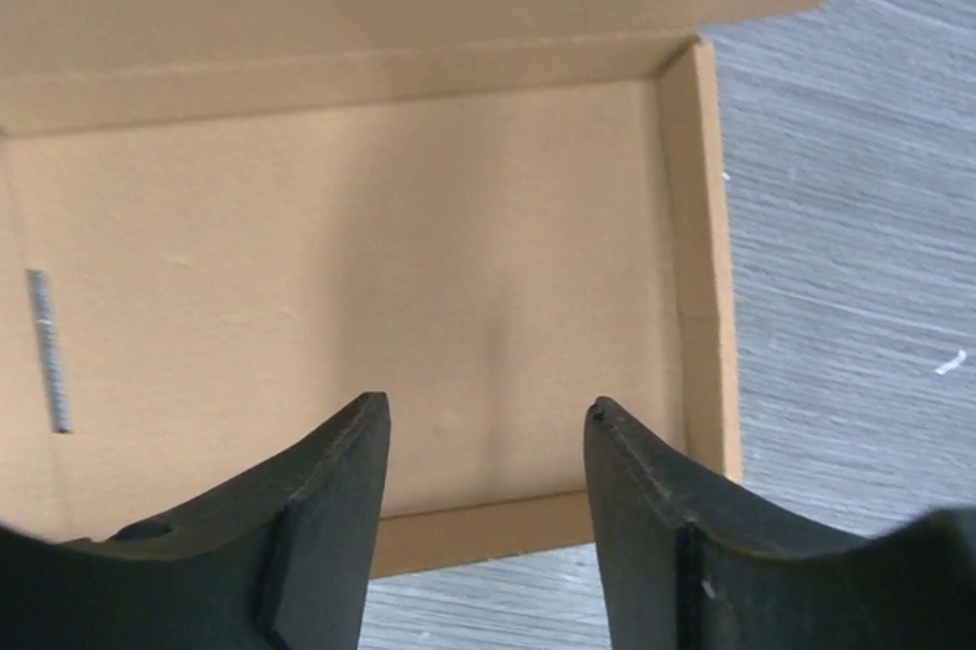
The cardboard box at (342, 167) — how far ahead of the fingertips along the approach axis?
0.086 metres more.

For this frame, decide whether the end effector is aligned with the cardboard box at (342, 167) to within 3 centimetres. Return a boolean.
False

